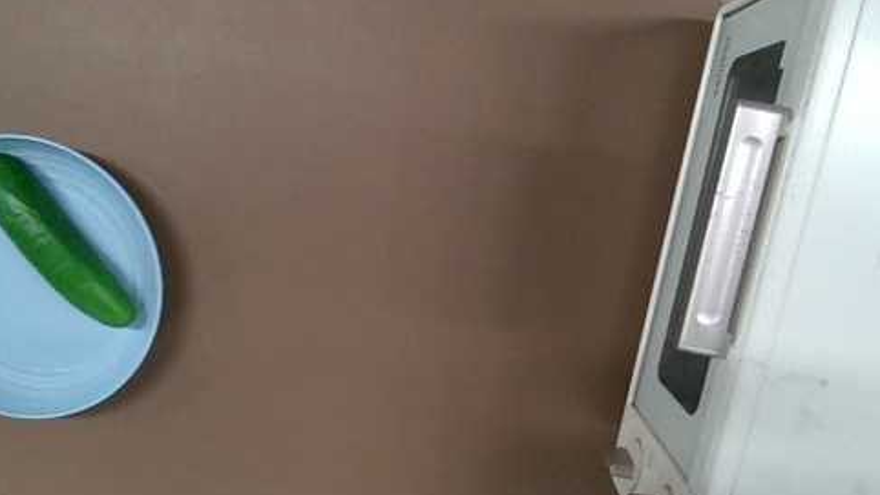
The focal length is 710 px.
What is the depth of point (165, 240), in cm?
56.6
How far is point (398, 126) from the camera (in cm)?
54.7
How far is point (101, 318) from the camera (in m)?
0.547
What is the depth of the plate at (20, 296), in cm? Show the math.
Actual size: about 22.7 cm
Edges: (20, 136), (20, 417)
Size in pixels = 417 - 136 = 281 px
Distance from the camera = focal length * actual size / size in pixels = 710 * 22.7 / 281 = 57.4 cm
